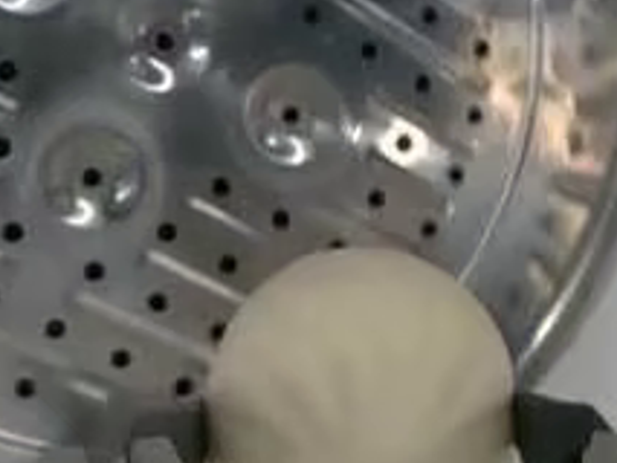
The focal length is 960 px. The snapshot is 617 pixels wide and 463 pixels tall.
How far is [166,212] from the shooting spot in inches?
13.01

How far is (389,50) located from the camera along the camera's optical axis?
345mm

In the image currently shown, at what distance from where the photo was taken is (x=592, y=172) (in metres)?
0.31

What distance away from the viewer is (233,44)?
32.7 centimetres

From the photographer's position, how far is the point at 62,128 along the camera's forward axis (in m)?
0.32

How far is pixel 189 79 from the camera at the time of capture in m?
0.33

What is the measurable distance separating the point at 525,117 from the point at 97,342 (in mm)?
175

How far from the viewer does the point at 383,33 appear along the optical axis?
0.34 metres

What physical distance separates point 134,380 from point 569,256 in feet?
0.51

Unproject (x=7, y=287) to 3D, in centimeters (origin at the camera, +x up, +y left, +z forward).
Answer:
(-1.8, 10.0, 31.8)

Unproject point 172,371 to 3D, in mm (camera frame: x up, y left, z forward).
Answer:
(-49, 48, 339)

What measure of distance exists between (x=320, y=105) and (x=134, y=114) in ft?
0.21

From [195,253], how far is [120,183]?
3.6cm

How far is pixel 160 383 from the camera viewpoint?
13.32 inches

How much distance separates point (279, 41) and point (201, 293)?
3.63 inches

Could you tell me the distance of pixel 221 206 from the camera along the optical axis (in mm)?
336

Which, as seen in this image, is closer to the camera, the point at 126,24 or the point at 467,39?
the point at 126,24

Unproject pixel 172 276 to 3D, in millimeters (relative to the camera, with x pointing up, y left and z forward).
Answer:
(-15, 47, 335)
